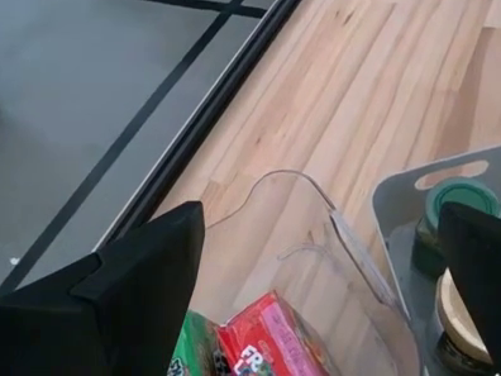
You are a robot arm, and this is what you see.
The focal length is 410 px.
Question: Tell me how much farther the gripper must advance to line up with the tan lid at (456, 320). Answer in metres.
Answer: About 0.075 metres, forward only.

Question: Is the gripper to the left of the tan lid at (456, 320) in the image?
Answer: yes

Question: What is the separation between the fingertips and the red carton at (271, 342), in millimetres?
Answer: Close to 138 millimetres.

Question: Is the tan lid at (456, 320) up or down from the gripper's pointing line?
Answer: You'd move down.

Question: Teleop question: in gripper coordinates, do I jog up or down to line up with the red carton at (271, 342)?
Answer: Move down.

